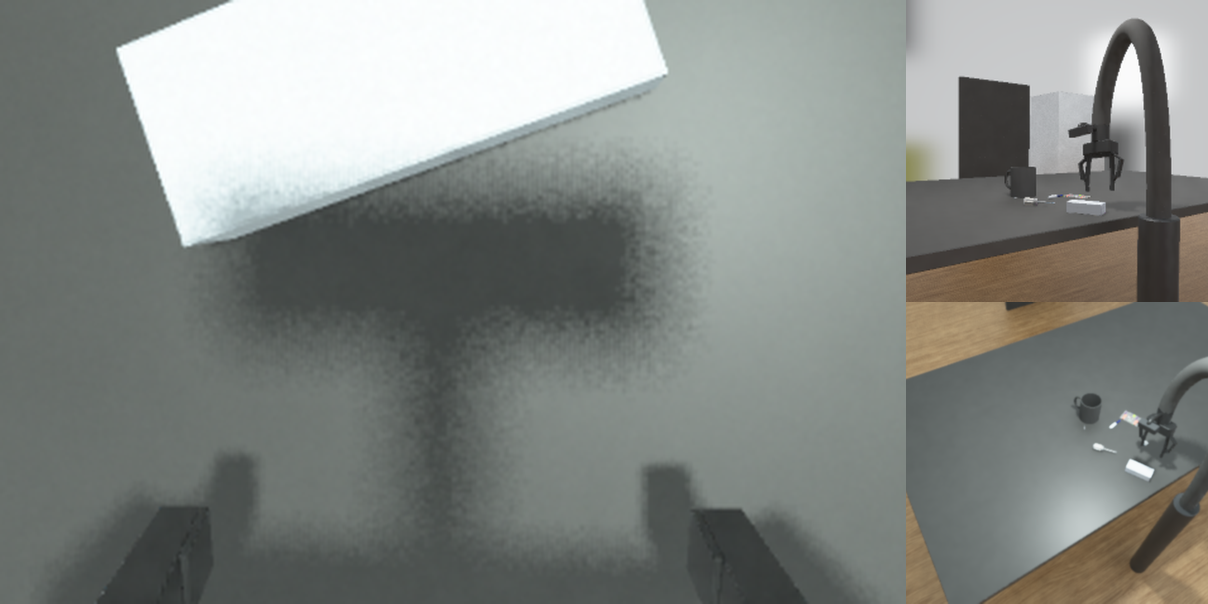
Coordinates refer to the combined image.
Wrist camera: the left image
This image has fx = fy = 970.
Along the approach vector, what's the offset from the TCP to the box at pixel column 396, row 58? 1.4 inches
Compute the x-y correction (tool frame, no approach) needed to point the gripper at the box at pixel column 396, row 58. Left: 0.4 inches / up: 2.8 inches
